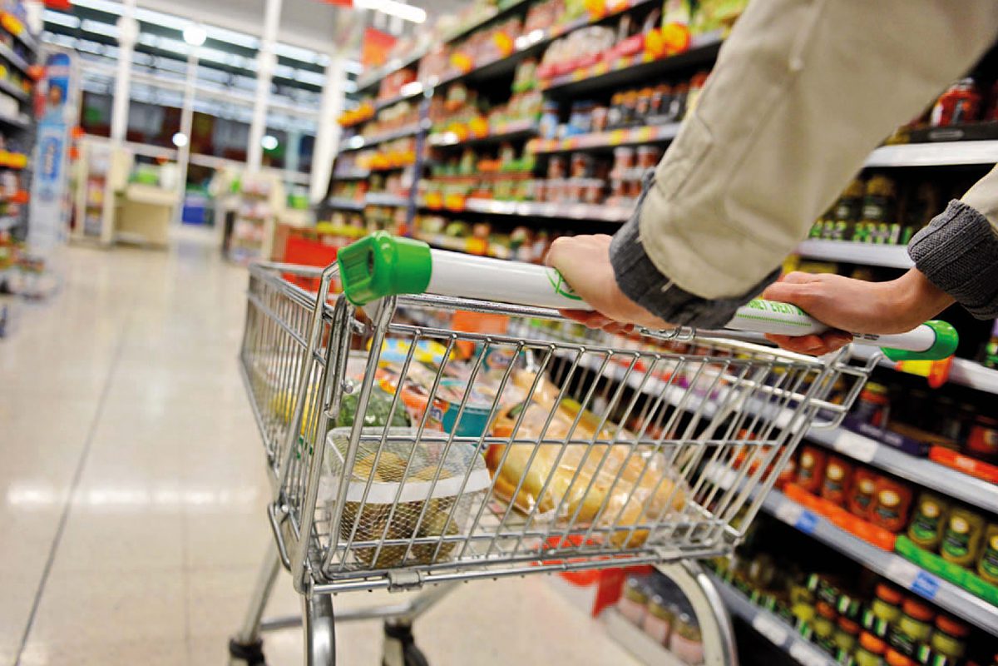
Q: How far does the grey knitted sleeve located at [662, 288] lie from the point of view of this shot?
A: 61.8 cm or so.
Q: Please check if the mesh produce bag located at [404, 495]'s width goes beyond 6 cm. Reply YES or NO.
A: YES
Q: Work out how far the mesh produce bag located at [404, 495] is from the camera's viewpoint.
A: Depth: 84.2 cm.
